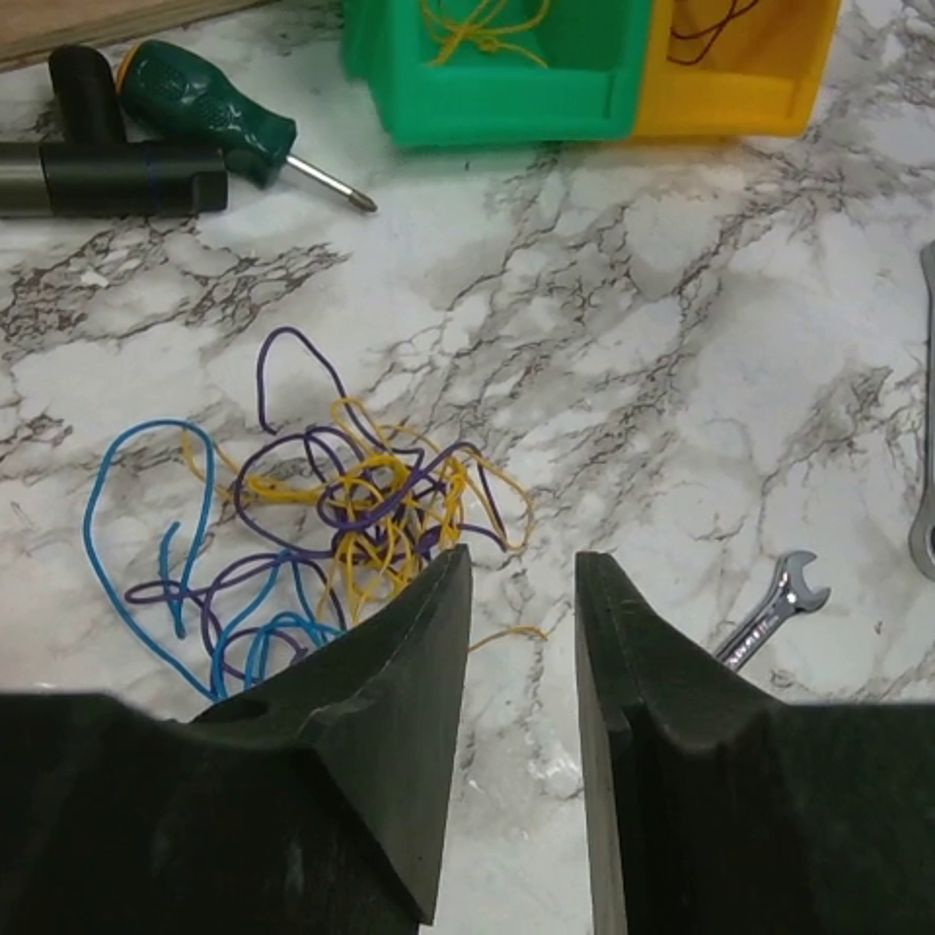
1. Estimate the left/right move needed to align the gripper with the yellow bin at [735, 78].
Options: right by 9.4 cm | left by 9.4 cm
right by 9.4 cm
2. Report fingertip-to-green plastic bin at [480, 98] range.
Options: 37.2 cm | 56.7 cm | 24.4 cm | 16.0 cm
24.4 cm
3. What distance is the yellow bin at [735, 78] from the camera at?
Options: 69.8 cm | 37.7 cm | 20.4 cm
37.7 cm
